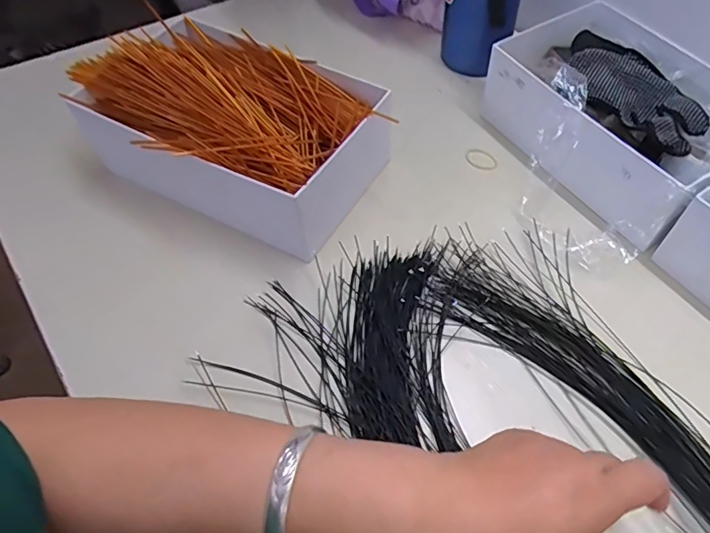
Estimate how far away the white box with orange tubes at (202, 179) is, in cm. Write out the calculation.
Edge pixels: (64, 94), (342, 219)
True size ≈ 27.1 cm
Apparent size = √((342 − 64)² + (219 − 94)²) = 305 px
Focal length ≈ 500 px
Distance from the camera = focal length × true size / apparent size = 500 × 27.1 / 305 = 44.4 cm
